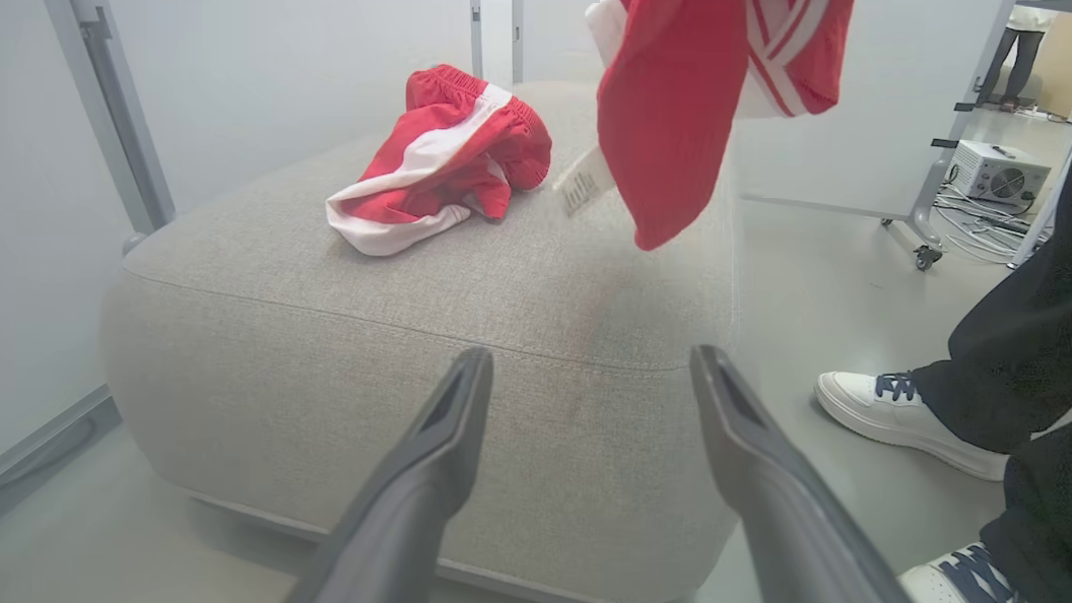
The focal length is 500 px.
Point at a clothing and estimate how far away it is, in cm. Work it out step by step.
Location: (466, 147)
Opposite edges: (392, 254), (502, 89)
Size in pixels = sqrt((502 - 392)^2 + (254 - 89)^2) = 198 px
Actual size ≈ 15.1 cm
Distance from the camera = focal length * actual size / size in pixels = 500 * 15.1 / 198 = 38.1 cm
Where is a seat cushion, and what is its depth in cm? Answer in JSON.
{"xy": [286, 337], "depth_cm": 33.2}
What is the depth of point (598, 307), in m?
0.335
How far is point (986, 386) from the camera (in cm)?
57.3
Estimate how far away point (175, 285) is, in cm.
35.4
